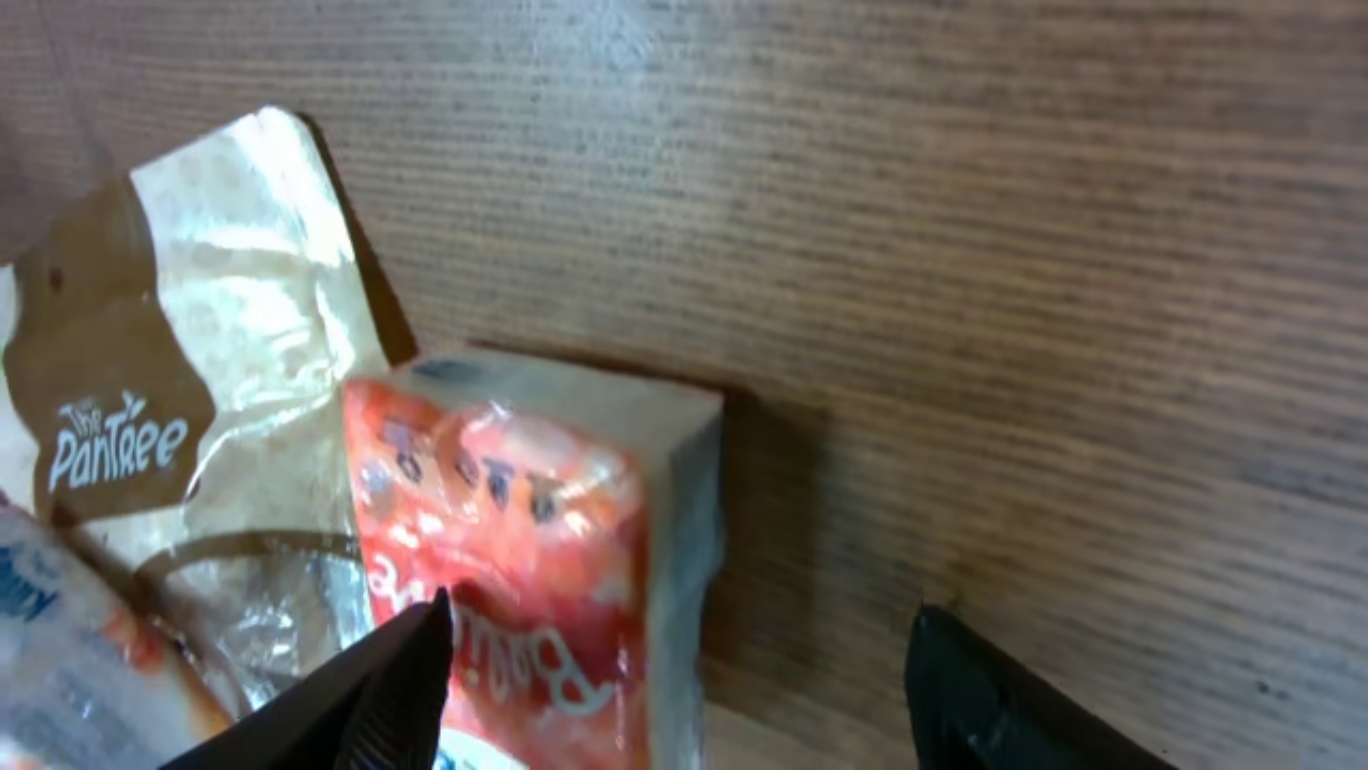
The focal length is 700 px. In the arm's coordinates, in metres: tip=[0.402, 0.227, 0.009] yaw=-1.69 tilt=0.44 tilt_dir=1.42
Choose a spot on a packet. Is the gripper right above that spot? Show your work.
Packet: at (535, 463)
Spot straight below the gripper: (676, 637)
Offset right in the image ≈ -0.015 m
Offset up in the image ≈ 0.028 m
Image right, in the arm's axes = (cos(yaw), sin(yaw)) = (cos(-1.69), sin(-1.69)) = (-0.119, -0.993)
Image up, in the arm's axes = (-sin(yaw), cos(yaw)) = (0.993, -0.119)
Move = offset right × image right + offset up × image up = -0.015 × (-0.119, -0.993) + 0.028 × (0.993, -0.119) = (0.030, 0.012) m
New position = tip + move = (0.402, 0.227) + (0.030, 0.012) = (0.432, 0.239) m
Distance to move = √(0.030² + 0.012²) = 0.032 m
Lined up (within 0.02 m)? 0.032 ≥ 0.02, so no
